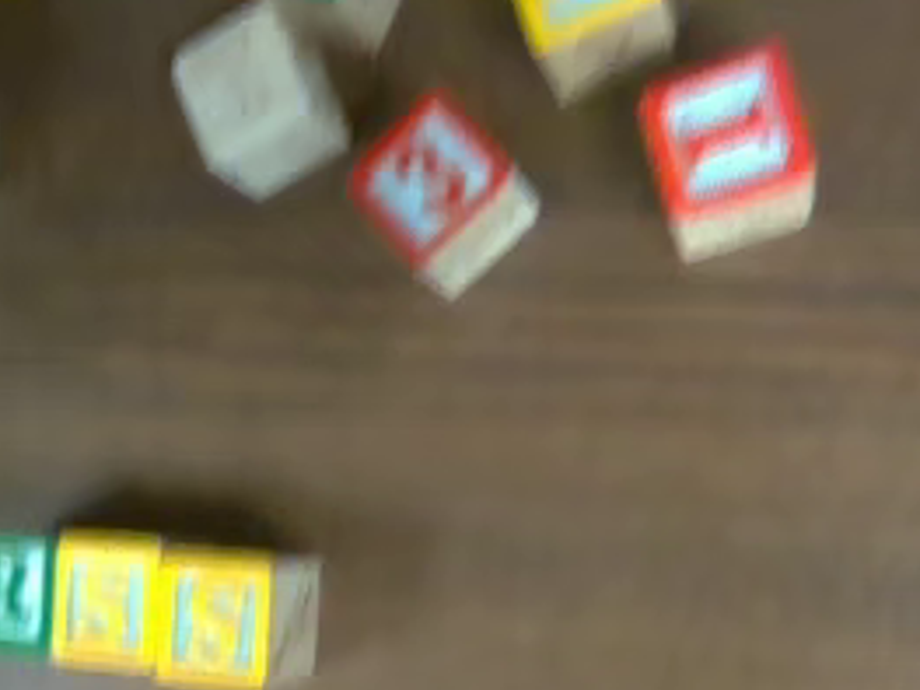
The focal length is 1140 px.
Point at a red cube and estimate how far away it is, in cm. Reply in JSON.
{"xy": [725, 120], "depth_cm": 24.0}
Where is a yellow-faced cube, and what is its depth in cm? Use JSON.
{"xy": [110, 562], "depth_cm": 28.6}
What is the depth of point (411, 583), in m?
0.293
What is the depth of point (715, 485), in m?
0.269
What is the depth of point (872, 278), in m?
0.258
